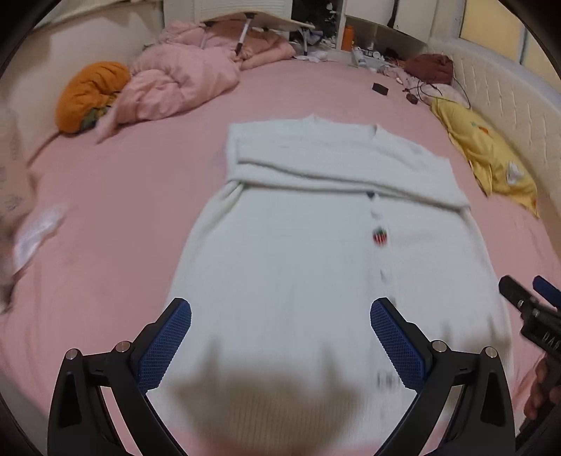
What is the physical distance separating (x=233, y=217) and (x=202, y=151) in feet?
0.595

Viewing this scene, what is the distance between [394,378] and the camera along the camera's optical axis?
0.168m

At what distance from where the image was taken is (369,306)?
21.8 centimetres

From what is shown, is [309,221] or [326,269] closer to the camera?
[326,269]

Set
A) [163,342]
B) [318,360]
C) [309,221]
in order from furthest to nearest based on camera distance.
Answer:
1. [309,221]
2. [318,360]
3. [163,342]

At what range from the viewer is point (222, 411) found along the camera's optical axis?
145 mm

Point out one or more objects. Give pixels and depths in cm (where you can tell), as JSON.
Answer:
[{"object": "white knit cardigan", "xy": [308, 253], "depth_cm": 25.3}, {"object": "orange cushion", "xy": [87, 94]}, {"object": "yellow cloth", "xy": [484, 154]}, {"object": "strawberry button", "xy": [380, 236], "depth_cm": 26.8}, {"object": "pink quilt", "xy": [182, 84], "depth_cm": 42.9}, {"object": "white padded headboard", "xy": [508, 101]}]

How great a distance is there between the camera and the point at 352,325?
0.678ft

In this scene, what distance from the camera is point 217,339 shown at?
0.186 m

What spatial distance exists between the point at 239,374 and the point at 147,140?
0.488 metres

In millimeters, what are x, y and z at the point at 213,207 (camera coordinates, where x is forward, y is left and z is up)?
(270, 87, 41)

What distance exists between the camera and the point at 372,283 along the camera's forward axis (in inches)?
9.14

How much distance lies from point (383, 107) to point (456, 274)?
60.7cm

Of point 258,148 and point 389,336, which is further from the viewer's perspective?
point 258,148

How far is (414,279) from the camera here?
235mm

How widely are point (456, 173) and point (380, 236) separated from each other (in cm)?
38.7

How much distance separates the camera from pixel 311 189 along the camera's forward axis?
1.014 ft

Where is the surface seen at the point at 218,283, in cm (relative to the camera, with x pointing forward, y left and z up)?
(22.1, 6.5, -4.8)
